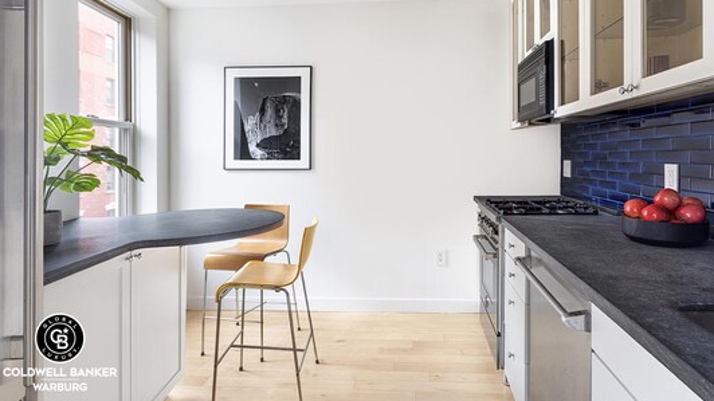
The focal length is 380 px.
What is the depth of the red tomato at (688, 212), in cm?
132.3
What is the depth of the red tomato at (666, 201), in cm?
137.2
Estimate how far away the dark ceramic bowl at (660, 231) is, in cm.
131.6
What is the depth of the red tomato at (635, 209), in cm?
146.3
